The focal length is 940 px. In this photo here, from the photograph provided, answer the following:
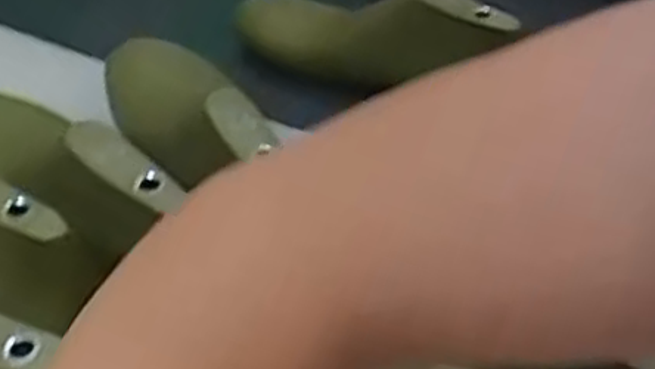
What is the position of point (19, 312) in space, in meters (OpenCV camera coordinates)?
(-0.162, 0.068, 0.517)

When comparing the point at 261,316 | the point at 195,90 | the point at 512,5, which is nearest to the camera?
the point at 261,316

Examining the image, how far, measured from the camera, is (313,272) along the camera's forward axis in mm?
218

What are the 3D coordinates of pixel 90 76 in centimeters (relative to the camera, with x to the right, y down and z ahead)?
(-17.8, -8.2, 73.6)

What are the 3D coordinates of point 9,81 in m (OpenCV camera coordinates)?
(-0.250, -0.081, 0.774)

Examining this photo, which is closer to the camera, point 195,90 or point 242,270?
point 242,270

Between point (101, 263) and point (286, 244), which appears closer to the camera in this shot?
point (286, 244)

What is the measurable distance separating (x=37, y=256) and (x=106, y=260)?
0.041 metres

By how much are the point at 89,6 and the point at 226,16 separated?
0.469 feet

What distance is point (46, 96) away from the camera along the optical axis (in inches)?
29.86

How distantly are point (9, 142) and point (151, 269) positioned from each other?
400mm

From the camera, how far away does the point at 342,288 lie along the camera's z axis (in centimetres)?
21.6

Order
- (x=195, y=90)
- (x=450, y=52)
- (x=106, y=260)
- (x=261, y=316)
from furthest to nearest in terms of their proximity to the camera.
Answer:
(x=450, y=52) → (x=195, y=90) → (x=106, y=260) → (x=261, y=316)

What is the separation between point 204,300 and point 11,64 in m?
0.607

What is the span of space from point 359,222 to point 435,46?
51.4cm

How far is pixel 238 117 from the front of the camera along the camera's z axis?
1.699 feet

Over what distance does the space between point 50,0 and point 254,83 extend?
11.85 inches

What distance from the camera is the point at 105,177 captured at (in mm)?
504

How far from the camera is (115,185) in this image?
19.67 inches

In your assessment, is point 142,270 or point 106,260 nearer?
point 142,270

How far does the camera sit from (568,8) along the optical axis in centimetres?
93.8

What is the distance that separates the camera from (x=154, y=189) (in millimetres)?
499

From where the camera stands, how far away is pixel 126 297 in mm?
226
